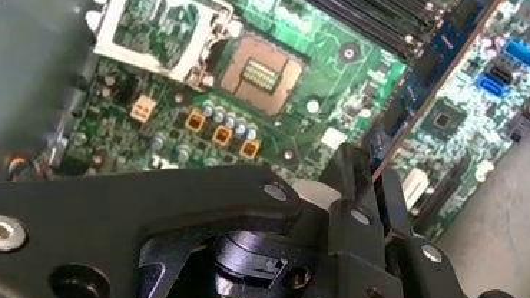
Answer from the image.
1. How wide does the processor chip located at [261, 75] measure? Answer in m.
0.039 m
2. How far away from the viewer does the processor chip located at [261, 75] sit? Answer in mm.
336 mm
